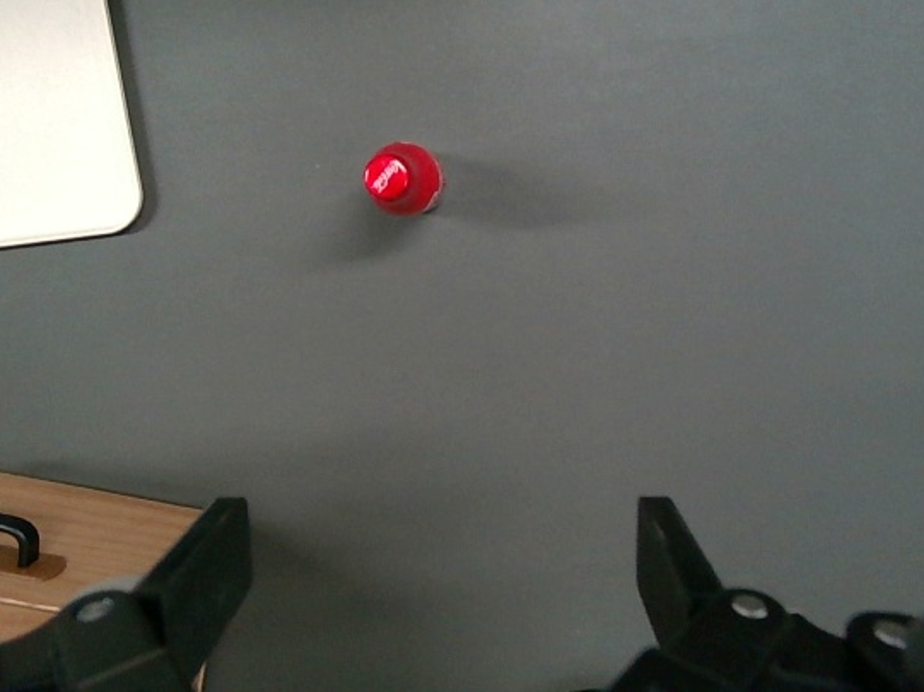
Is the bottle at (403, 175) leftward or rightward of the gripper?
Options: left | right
left
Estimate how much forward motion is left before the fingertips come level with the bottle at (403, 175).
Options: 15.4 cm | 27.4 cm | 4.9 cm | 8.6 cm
27.4 cm
